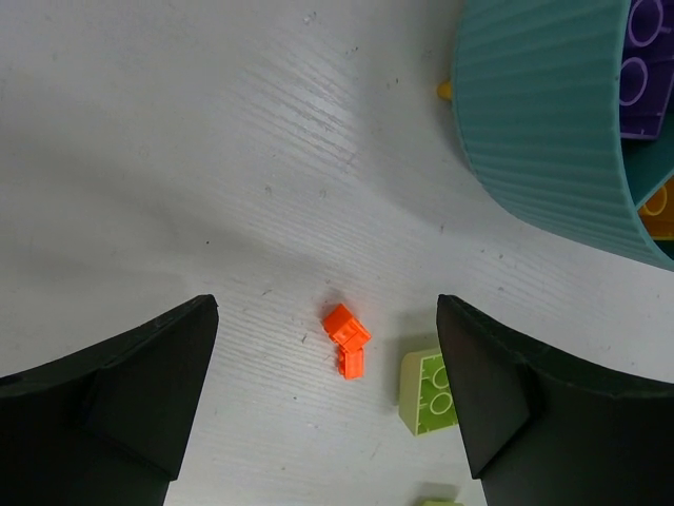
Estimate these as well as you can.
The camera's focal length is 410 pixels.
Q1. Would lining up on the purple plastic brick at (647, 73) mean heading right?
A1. yes

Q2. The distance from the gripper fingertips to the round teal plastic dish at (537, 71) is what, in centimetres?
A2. 9.9 centimetres

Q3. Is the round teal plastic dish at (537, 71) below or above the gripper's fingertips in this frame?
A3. above

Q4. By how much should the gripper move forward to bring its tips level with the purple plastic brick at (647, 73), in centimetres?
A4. 3.9 centimetres

